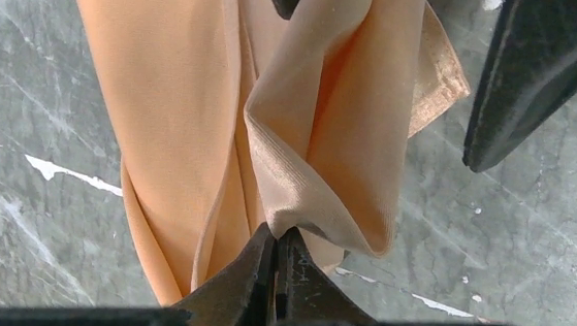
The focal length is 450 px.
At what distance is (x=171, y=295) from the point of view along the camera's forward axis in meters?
0.197

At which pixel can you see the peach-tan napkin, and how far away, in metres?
(172, 87), 0.191 metres

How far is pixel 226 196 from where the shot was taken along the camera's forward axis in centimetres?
19.4

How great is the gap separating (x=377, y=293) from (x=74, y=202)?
0.538ft

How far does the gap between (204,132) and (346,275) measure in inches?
3.43

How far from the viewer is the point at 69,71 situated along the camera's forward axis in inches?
8.87

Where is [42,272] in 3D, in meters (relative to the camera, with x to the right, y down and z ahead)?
(-0.142, 0.064, 0.257)

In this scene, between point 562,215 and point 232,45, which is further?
point 232,45

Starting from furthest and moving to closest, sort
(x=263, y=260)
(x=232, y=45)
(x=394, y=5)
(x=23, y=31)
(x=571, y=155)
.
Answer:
(x=23, y=31), (x=232, y=45), (x=571, y=155), (x=394, y=5), (x=263, y=260)

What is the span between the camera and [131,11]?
18.9 centimetres

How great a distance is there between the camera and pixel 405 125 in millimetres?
133

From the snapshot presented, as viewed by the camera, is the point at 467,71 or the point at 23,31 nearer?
the point at 467,71

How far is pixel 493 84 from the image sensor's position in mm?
77

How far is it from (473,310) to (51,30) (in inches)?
9.24

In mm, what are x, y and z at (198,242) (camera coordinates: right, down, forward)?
(-39, 35, 195)

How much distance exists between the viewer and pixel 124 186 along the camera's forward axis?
0.205m

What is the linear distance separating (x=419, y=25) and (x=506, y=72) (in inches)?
2.72

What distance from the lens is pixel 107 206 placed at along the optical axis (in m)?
0.232
